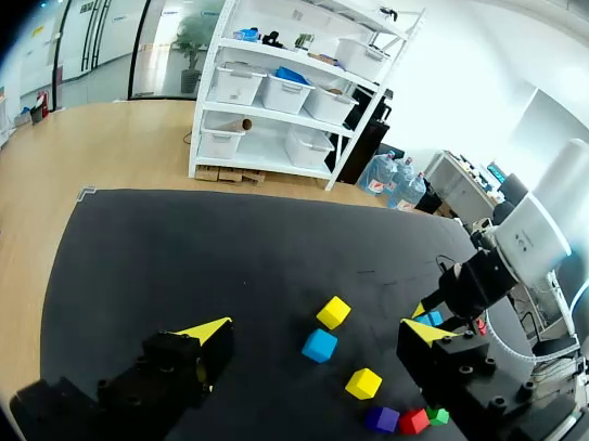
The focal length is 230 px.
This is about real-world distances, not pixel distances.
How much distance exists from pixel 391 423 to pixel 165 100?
3.500 meters

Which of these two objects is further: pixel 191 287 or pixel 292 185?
pixel 292 185

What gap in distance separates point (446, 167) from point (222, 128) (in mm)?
2761

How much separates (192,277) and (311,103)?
5.007ft

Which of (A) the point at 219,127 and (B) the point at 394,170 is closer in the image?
(A) the point at 219,127

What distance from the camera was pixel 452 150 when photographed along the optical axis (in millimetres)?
2361

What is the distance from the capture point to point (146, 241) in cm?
29.0

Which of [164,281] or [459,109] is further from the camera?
[459,109]

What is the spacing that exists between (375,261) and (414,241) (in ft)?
0.609

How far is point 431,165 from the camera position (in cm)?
253.1

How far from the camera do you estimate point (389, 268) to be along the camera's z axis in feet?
1.389

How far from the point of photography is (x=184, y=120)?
2128 millimetres

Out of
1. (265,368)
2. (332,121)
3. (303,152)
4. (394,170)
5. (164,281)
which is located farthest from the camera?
(394,170)

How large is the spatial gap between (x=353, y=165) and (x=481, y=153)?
87.20 inches

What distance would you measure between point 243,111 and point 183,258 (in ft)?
4.059

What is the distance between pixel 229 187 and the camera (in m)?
1.590

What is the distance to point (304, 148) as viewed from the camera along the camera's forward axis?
5.376 feet

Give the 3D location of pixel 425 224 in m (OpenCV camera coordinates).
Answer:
(0.398, 0.007, 0.614)

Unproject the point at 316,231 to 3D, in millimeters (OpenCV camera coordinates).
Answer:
(40, 20, 425)

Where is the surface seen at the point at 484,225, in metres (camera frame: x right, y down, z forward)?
(1.626, 0.010, 1.471)

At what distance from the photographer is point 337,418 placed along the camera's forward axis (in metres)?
0.197

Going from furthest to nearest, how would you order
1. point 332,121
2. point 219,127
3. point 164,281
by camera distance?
point 332,121 > point 219,127 > point 164,281

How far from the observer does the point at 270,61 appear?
56.50 inches
